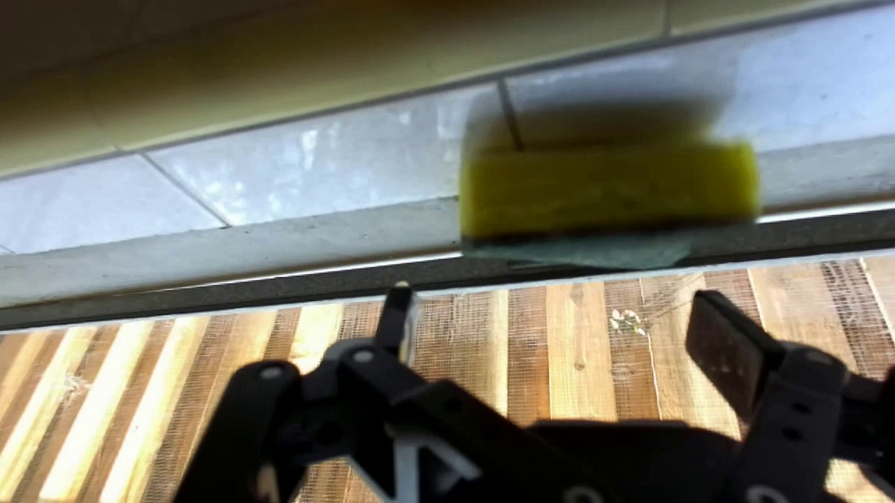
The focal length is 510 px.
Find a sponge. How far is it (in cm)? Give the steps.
Pixel: (607, 207)
Opposite edges: (460, 213), (759, 201)
Apparent span = sqrt((759 - 460)**2 + (213 - 201)**2) = 299 px
Physical span ~ 7.8 cm
Distance = focal length * physical span / apparent span = 510 * 7.8 / 299 = 13.3 cm
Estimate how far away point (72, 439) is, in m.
1.868
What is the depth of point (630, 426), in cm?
9.7
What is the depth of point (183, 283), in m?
0.335
